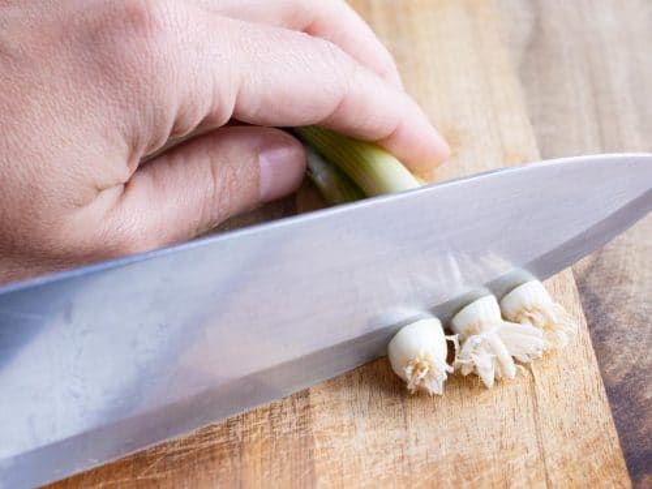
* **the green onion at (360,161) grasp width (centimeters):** 1.1
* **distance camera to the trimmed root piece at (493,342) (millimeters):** 328
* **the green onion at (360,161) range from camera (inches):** 14.0
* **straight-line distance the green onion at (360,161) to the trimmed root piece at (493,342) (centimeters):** 6.2
